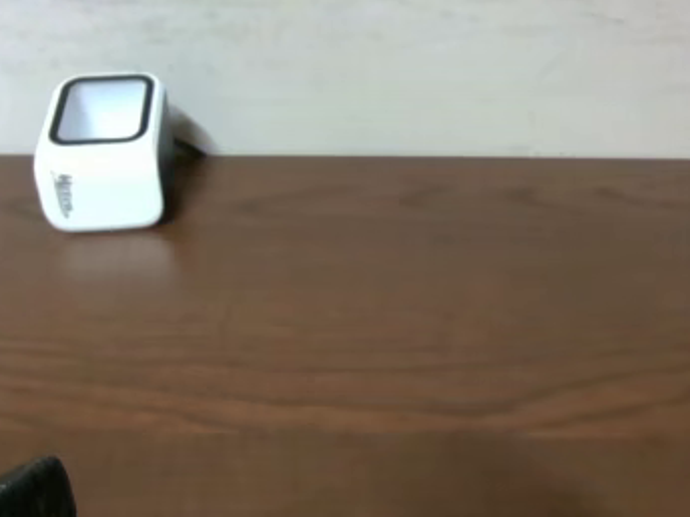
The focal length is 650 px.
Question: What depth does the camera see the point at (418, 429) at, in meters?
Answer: 0.317m.

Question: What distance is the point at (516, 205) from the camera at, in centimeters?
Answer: I'd estimate 51.0cm.

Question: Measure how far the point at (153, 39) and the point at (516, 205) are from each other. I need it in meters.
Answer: Around 0.335m, point to point.

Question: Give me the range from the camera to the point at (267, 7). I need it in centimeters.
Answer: The point at (267, 7) sits about 54.4cm away.

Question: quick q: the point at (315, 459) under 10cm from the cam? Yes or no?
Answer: no

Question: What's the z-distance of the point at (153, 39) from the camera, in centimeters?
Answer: The depth is 56.8cm.

